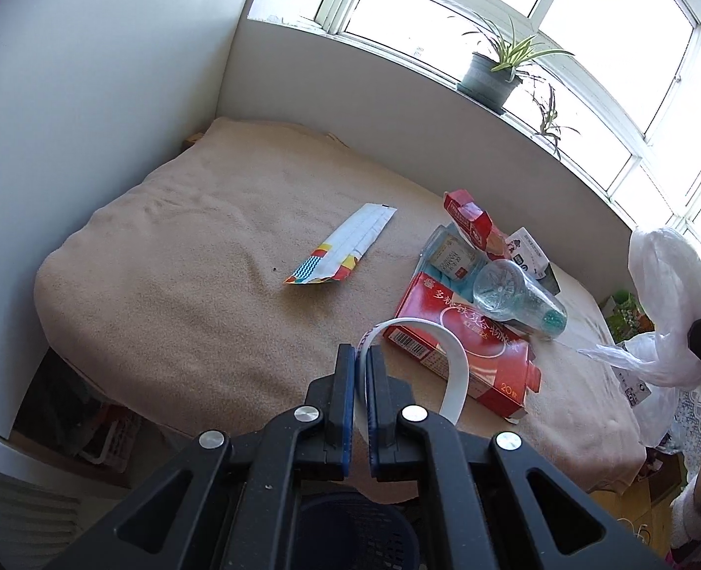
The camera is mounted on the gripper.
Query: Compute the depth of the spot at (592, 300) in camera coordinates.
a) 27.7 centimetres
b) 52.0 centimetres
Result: b
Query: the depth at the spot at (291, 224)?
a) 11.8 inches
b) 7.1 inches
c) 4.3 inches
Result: a
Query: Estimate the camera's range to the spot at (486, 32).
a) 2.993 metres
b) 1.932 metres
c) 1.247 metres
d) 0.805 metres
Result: d
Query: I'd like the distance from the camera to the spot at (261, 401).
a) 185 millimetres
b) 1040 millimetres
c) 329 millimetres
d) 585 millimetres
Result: a
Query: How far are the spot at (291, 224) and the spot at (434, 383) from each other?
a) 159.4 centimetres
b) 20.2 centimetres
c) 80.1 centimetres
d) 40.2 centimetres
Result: b
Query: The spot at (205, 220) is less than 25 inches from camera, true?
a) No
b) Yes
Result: b
